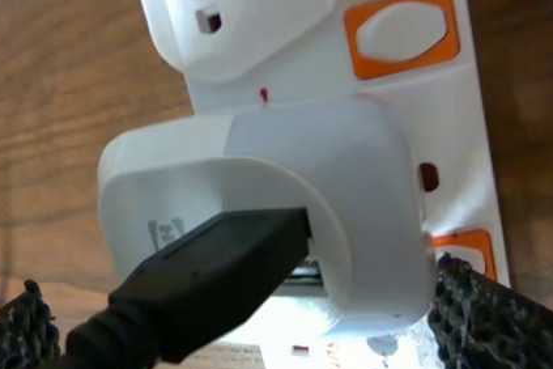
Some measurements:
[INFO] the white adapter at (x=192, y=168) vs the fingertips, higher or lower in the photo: higher
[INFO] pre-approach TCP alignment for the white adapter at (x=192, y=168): 0.6cm to the left and 3.8cm up
